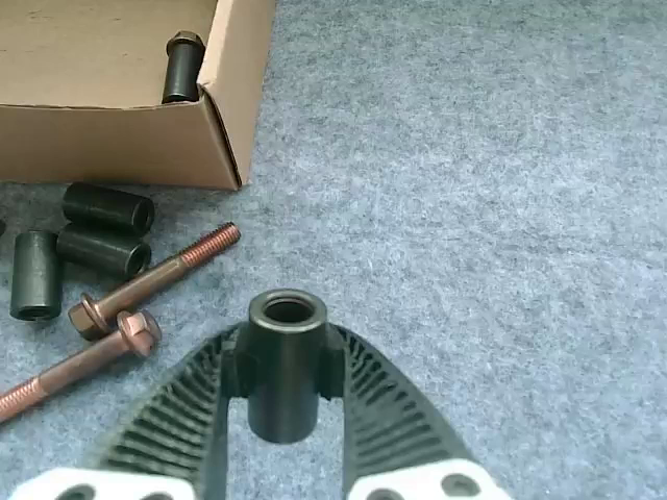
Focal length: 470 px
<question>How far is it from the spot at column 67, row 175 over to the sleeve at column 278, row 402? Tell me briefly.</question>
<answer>6.3 inches or so.</answer>
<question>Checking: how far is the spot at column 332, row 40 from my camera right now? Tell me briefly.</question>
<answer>Somewhere near 10.3 inches.</answer>
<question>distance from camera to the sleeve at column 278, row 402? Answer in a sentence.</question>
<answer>The sleeve at column 278, row 402 sits about 4.5 inches away.</answer>
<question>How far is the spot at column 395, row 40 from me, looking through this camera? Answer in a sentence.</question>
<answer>It's 10.3 inches away.</answer>
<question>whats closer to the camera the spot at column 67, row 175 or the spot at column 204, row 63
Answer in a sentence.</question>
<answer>The spot at column 204, row 63 is closer to the camera.</answer>
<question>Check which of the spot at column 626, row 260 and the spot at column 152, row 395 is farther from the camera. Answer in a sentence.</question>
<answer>The spot at column 626, row 260 sits farther back.</answer>
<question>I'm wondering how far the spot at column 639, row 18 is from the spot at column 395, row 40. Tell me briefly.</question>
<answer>Approximately 5.5 inches.</answer>
